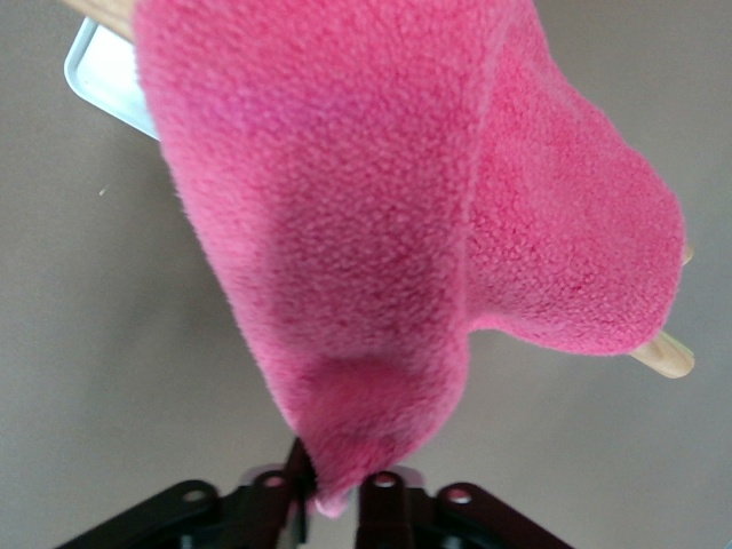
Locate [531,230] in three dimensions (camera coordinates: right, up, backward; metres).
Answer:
(0.045, 0.014, -0.123)

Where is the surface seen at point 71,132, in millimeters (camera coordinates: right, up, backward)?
(-125, 62, -184)

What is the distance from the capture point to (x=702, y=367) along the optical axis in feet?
1.299

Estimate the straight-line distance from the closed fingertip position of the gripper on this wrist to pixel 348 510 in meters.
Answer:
0.185

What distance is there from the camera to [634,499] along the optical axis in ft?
1.455

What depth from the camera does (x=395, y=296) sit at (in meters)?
0.111

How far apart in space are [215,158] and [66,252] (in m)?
0.147

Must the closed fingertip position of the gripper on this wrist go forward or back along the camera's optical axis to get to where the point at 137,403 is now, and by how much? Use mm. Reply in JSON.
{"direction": "forward", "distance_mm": 74}

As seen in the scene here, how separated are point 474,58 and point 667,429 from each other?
1.490 ft

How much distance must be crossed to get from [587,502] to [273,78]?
0.474 m

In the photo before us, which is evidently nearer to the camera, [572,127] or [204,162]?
[204,162]

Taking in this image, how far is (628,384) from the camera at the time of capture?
14.55 inches

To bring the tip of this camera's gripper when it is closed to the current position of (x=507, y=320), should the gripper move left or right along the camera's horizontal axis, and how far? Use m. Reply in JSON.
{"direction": "right", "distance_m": 0.053}

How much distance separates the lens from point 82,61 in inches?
6.85

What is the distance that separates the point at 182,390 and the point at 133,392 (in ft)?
0.080

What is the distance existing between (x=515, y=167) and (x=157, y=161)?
157 mm

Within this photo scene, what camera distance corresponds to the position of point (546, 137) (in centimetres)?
13.0

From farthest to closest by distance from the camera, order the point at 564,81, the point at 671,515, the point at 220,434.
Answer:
the point at 671,515 > the point at 220,434 > the point at 564,81

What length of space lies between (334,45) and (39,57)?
153mm

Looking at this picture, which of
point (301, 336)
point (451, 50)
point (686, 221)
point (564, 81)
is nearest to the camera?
point (451, 50)

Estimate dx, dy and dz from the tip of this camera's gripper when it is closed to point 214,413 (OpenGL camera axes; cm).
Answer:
(-7.9, -1.5, -9.1)

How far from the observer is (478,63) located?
3.69 inches

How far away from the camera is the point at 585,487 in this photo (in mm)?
408

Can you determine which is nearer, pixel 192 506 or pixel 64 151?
pixel 192 506

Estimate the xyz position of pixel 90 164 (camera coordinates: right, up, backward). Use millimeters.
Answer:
(-121, 50, -190)

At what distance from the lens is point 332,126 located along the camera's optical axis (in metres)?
0.095

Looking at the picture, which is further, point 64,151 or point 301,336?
point 64,151
